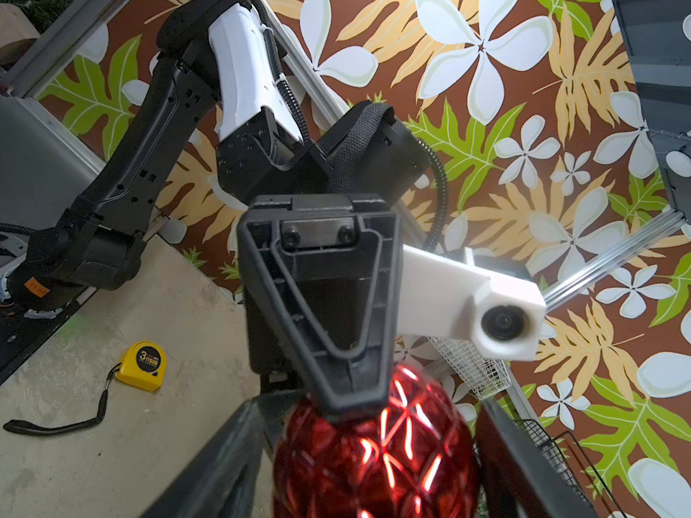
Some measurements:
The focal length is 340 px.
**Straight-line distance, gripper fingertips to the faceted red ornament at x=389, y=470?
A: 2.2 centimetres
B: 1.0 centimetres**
A: 2.2 centimetres

